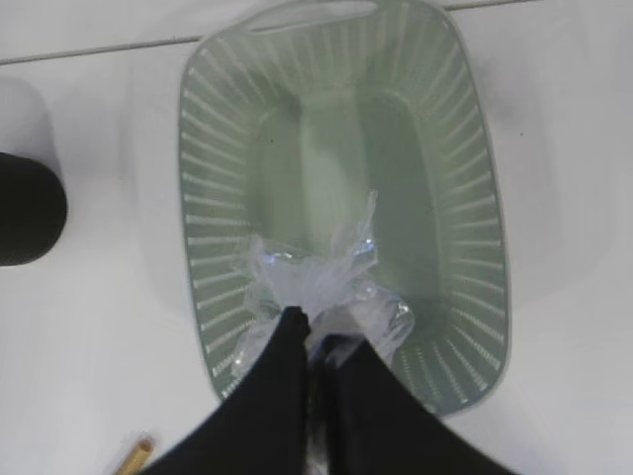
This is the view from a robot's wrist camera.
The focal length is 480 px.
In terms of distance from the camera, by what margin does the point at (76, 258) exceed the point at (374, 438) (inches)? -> Close to 11.1 inches.
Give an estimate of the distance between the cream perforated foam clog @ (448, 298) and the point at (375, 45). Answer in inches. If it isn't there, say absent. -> absent
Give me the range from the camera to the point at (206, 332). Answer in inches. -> I'd say 9.8 inches.
